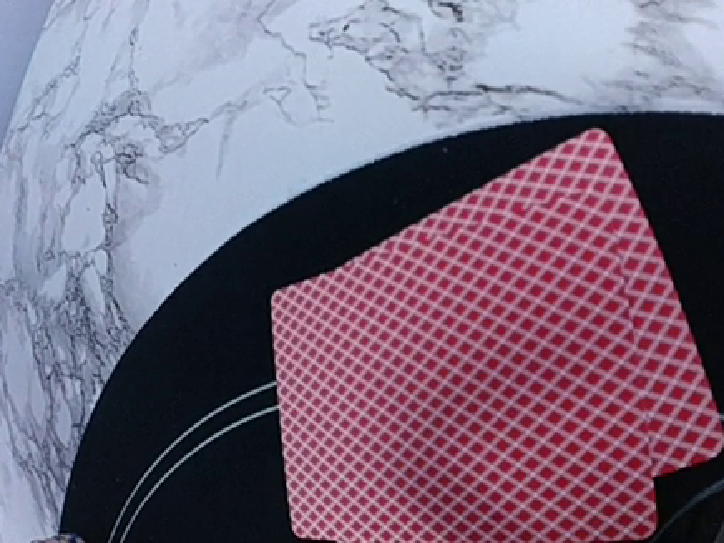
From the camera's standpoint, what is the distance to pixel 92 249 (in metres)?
0.24

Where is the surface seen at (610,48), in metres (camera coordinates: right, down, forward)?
(0.050, -0.046, 0.103)

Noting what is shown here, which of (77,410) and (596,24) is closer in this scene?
(596,24)

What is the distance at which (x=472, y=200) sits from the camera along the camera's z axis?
11.5 cm

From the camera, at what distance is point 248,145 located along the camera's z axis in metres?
0.17

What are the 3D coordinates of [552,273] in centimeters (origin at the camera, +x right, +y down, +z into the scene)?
(3.5, 0.0, 10.2)

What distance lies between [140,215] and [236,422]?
0.10 metres

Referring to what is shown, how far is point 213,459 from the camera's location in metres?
0.16

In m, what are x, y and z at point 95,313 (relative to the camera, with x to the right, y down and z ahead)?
(-0.116, 0.016, 0.231)

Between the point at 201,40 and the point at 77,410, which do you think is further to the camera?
the point at 77,410

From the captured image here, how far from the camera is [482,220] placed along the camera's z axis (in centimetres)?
11.3

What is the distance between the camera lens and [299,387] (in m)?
0.14

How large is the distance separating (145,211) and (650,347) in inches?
7.35

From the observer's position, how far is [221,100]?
19.1 cm

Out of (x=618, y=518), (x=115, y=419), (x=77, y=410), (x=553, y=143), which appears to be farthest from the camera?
(x=77, y=410)

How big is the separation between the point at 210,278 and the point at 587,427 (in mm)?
120

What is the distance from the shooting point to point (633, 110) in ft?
0.33

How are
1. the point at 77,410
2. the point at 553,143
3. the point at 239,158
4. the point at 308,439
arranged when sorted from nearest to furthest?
the point at 553,143 < the point at 308,439 < the point at 239,158 < the point at 77,410

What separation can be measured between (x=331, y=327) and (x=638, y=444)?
75mm

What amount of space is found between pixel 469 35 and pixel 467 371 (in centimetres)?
7.8

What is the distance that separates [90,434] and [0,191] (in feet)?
0.96

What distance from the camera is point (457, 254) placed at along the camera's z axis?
0.12 m
